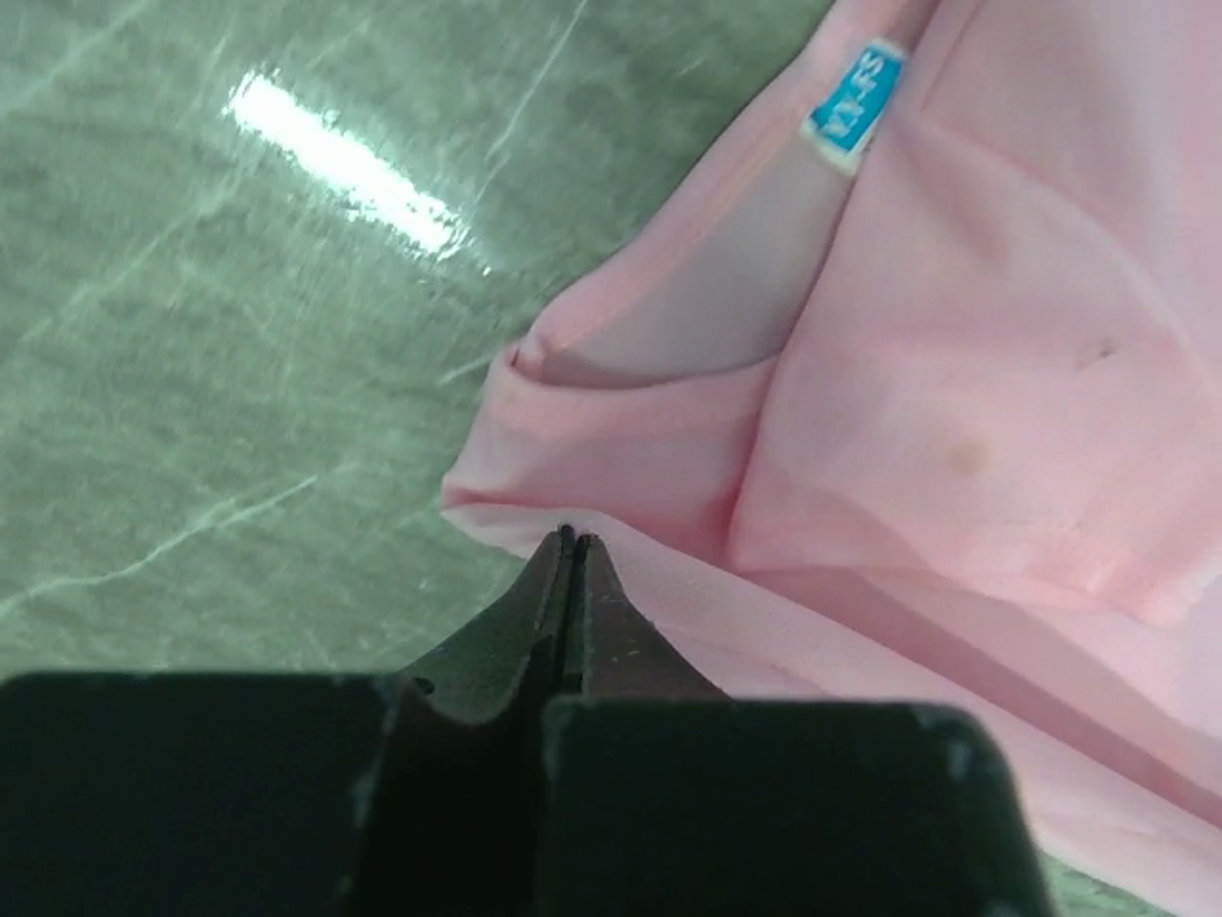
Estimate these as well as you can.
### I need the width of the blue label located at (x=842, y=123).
0.012 meters

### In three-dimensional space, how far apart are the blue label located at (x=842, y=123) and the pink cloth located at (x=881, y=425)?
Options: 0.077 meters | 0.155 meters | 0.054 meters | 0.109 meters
0.077 meters

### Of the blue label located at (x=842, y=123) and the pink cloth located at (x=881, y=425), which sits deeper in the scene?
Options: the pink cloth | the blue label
the pink cloth

